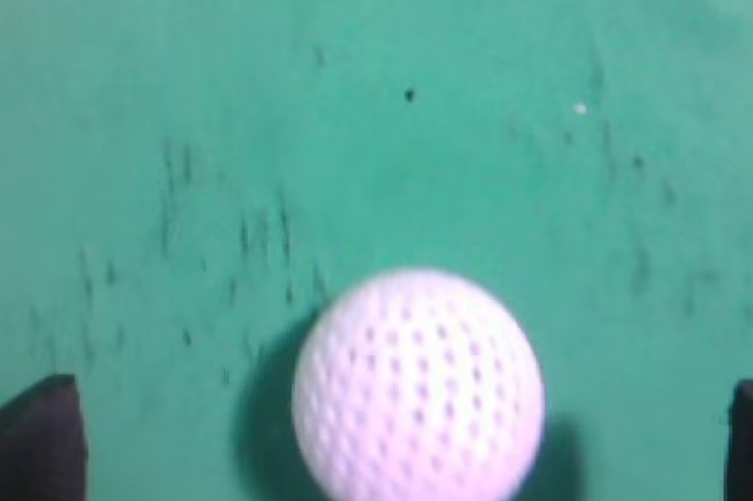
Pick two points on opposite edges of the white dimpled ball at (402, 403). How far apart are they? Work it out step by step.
Physical size ~ 3.9 cm
Edge pixels: (294, 403), (543, 403)
Apparent size = 543 - 294 = 249 px
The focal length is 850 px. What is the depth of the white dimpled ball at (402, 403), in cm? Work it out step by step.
Distance = focal length * physical size / apparent size = 850 * 3.9 / 249 = 13.3 cm
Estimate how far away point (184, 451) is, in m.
0.16
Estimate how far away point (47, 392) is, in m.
0.11
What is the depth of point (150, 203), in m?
0.15
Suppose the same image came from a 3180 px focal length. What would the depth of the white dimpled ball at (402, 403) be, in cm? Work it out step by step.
Distance = focal length * physical size / apparent size = 3180 * 3.9 / 249 = 49.8 cm
